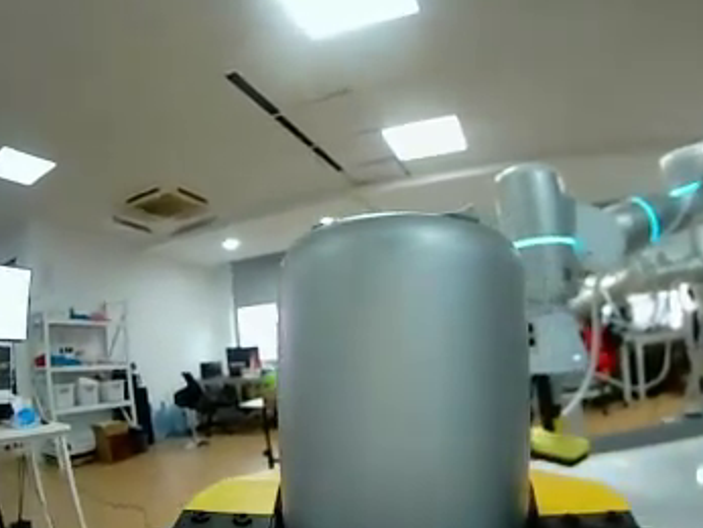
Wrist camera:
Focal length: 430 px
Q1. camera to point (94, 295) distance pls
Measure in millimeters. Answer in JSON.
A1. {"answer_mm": 4445}

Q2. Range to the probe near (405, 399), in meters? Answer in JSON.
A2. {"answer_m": 0.071}

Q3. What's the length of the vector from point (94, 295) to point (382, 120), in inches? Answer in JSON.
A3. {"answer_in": 149.8}

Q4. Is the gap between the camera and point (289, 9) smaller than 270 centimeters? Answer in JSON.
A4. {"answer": true}

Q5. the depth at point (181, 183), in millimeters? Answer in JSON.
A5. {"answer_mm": 3784}

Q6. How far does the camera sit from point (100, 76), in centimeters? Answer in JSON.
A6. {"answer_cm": 209.3}

